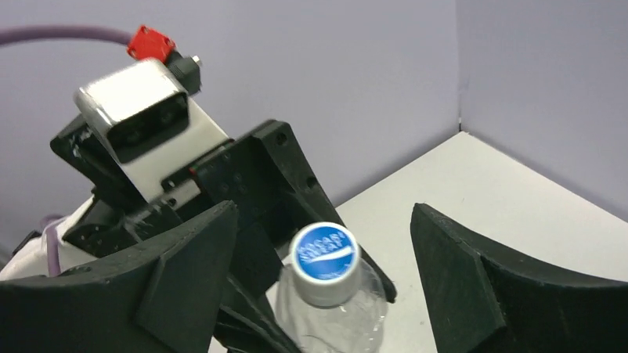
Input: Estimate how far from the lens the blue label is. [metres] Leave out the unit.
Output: 0.144
